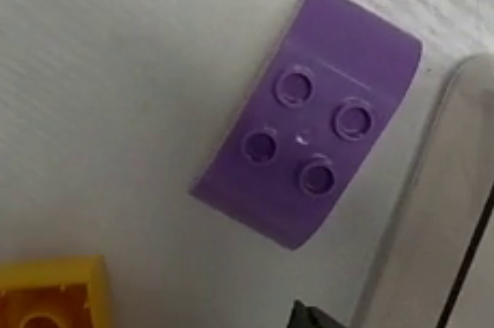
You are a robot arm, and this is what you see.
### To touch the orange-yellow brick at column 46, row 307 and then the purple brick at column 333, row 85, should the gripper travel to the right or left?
right

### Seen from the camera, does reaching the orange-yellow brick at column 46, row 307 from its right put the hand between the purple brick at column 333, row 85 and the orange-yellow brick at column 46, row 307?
yes

